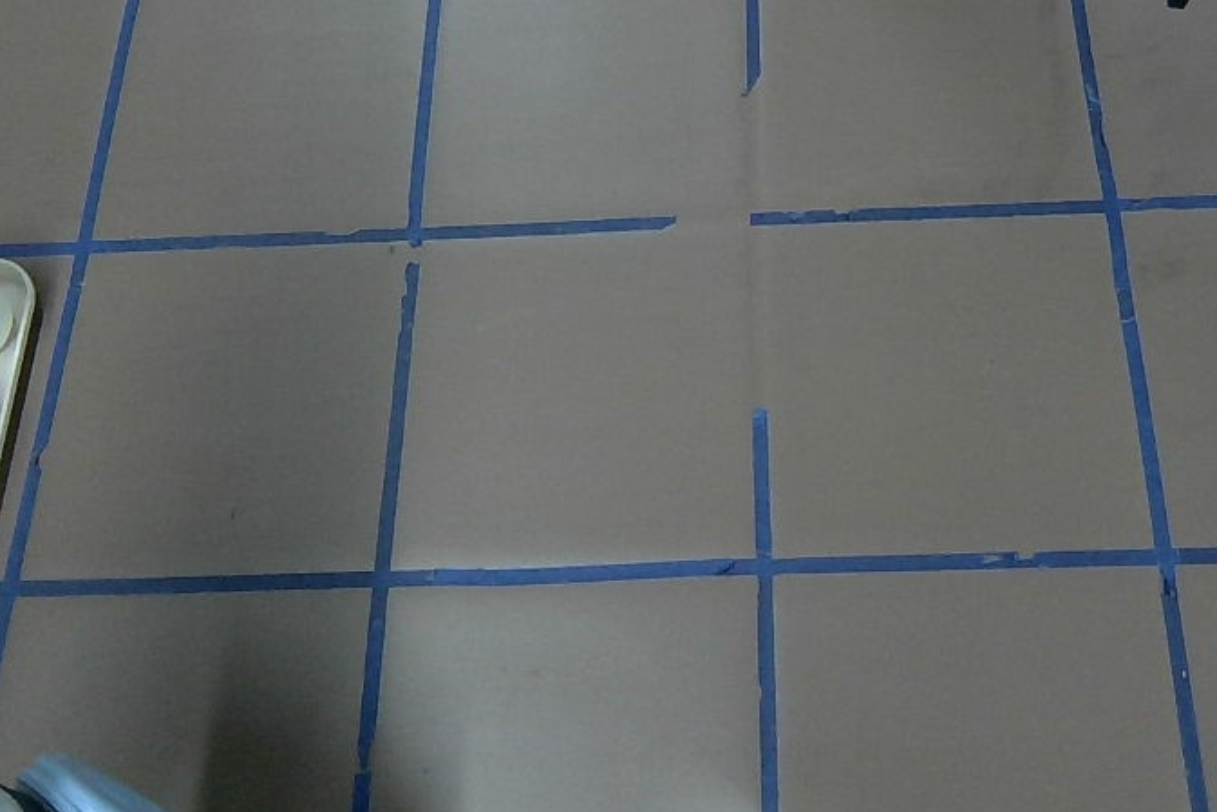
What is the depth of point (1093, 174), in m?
0.884
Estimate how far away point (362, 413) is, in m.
0.840
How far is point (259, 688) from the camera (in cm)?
77.1
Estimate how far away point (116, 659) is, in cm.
78.1
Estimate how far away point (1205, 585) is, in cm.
76.7
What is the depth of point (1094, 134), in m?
0.898
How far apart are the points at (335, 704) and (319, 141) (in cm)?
39.8
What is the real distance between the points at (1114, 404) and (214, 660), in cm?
58.8
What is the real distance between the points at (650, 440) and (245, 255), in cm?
32.4
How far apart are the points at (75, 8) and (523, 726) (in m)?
0.659
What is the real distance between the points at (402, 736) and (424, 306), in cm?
27.7
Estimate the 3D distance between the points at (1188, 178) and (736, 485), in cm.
37.9
